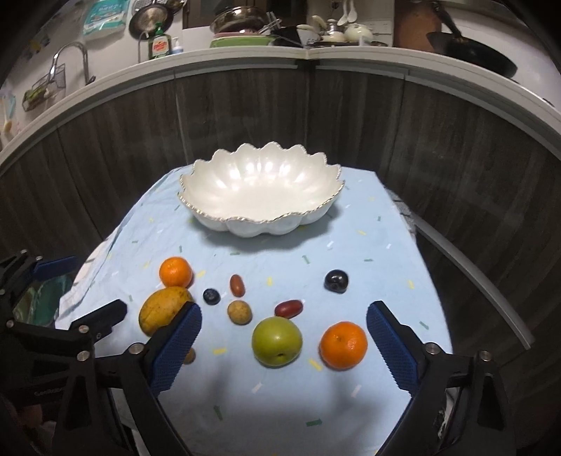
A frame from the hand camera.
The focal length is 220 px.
Out of the green apple and the blueberry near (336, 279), the wider one in real life is the green apple.
direction to move the white scalloped bowl near (248, 192) to reach the blueberry, left or right: right
The translation of the blueberry near (336, 279) that puts it where the light blue cloth near (363, 238) is, in camera coordinates, is 6.5 cm right, 4.9 cm up and 8.0 cm forward.
In this photo, the way the green apple must go, left or right, to reach the light blue cloth near (363, 238) is right.
Looking at the image, the blueberry is positioned relative to the white scalloped bowl near (248, 192) in this vertical direction: down.
the white scalloped bowl near (248, 192) is the destination; in depth from the camera, the blueberry goes farther
